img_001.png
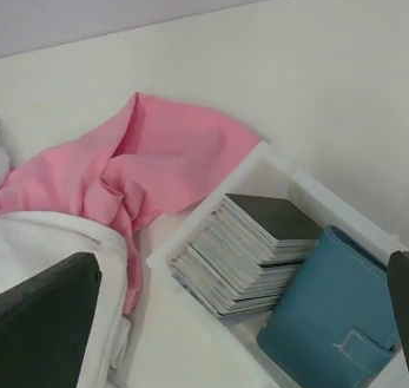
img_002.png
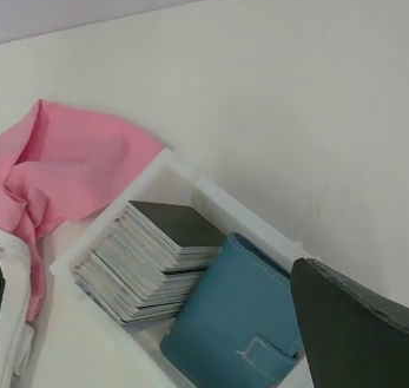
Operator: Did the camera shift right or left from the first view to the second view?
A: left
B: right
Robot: B: right
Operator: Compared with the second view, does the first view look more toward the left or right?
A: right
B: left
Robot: B: left
